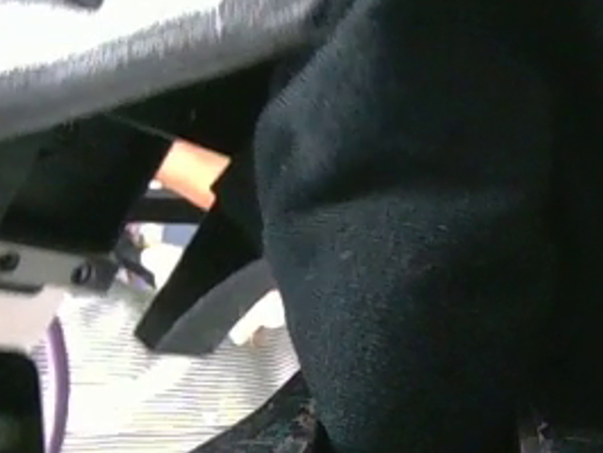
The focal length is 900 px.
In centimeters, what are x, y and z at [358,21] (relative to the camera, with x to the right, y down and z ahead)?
(0.7, -2.4, 10.4)

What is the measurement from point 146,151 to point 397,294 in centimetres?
11.6

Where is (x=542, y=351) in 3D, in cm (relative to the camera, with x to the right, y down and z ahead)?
(3.3, 1.7, 11.8)

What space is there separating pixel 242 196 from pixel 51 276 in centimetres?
5.0

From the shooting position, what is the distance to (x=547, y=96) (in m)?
0.11

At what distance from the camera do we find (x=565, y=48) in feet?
0.36

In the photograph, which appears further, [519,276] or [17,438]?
[17,438]

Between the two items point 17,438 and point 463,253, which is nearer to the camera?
point 463,253

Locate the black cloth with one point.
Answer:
(449, 39)

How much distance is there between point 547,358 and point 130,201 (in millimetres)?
128

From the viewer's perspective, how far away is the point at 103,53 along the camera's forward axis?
113 mm

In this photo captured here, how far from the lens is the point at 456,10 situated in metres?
0.10

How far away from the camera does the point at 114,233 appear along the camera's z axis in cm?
22.2

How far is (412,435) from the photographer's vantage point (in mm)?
112

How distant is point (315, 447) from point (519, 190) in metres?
0.04

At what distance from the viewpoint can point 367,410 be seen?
0.11 meters

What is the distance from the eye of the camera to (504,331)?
0.367 feet
